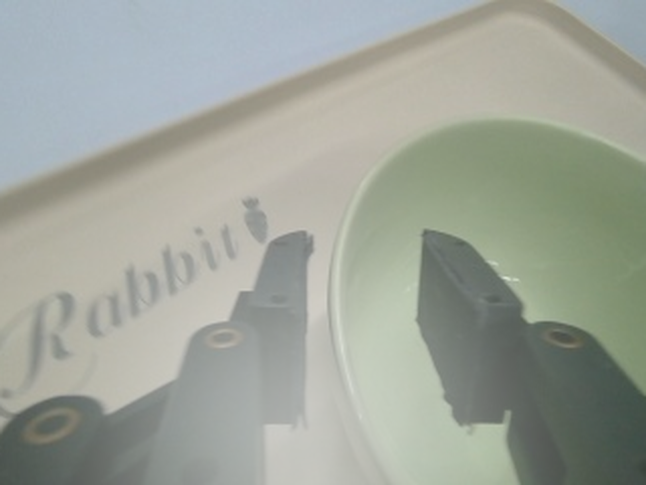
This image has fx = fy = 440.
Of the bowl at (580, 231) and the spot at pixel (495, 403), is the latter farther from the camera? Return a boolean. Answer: false
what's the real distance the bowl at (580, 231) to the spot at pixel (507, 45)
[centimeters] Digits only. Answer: 17.8
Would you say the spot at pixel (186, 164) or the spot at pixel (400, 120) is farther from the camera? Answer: spot at pixel (400, 120)
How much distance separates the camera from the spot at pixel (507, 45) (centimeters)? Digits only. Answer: 26.5
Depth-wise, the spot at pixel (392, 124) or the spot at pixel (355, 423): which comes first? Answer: spot at pixel (355, 423)
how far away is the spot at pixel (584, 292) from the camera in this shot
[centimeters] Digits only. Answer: 14.1
